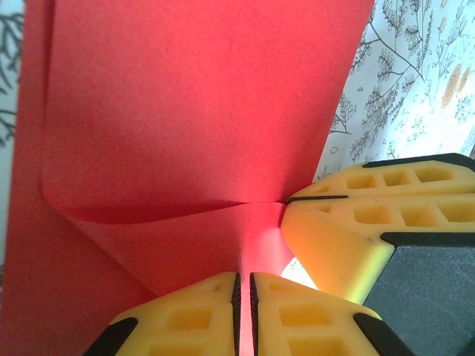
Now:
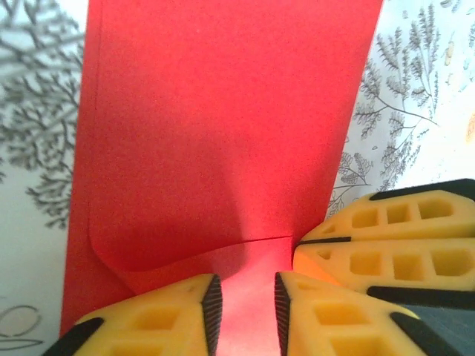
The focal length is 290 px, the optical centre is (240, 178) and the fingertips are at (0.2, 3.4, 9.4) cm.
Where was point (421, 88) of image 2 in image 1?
[415, 28]
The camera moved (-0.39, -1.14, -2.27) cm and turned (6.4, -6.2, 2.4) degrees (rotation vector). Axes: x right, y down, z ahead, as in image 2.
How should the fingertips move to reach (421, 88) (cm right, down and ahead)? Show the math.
In image 1: (415, 28)
Lens distortion: small
With the camera's turn undone = (415, 28) rotated by (-6.4, 6.2, -2.4) degrees = (444, 50)
Parallax in y = 50 − 88 = -38 px
Pixels from centre = 50 − 178 = -128 px
Depth = (focal length × move down − pixels from centre × move ahead) / parallax = (290 × (-1.14) − (-128) × (-2.27)) / (-38) = (-330.6 − 290.56) / (-38) = -621.16 / (-38) = 16.3 cm
Right of the camera ≈ 10.3 cm
Down from the camera ≈ -5.2 cm
Offset = (right, down, depth) − fingertips = (10.3, -5.2, 16.3) − (0.2, 3.4, 9.4) = (10.1, -8.6, 6.9) cm
Between the fingers? no
